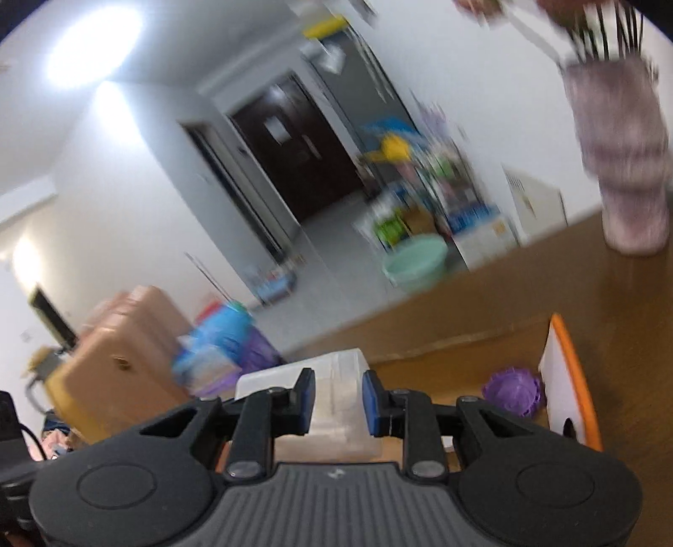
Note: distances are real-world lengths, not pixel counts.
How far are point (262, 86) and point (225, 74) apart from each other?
1.852ft

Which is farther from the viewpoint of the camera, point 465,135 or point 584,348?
point 465,135

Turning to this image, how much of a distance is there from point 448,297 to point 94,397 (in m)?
0.612

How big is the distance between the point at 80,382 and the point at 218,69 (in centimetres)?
438.0

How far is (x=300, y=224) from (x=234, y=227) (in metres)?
1.790

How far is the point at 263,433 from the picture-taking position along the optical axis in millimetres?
72

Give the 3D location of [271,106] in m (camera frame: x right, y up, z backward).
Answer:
(-0.940, 2.715, -3.615)

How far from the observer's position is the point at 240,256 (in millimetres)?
2892

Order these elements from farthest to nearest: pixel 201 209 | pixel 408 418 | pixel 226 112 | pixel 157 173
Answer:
pixel 226 112, pixel 201 209, pixel 157 173, pixel 408 418

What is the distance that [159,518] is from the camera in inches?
1.46

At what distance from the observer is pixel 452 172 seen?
159.8 cm

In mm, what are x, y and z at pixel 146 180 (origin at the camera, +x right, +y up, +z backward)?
(-1682, 1072, -2195)

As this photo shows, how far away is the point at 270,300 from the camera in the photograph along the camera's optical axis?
2926mm

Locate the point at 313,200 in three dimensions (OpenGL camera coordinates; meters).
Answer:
(-0.372, 1.512, -4.386)

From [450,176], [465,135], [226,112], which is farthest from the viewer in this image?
[226,112]

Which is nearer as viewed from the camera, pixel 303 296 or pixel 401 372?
pixel 401 372

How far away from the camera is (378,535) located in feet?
0.128

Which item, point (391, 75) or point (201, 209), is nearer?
point (391, 75)

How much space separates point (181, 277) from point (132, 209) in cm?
83.1

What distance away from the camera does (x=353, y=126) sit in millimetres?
2402

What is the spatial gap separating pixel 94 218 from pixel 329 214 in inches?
123.08

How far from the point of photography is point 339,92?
7.346 ft

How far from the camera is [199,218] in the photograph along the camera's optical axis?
247.8 cm
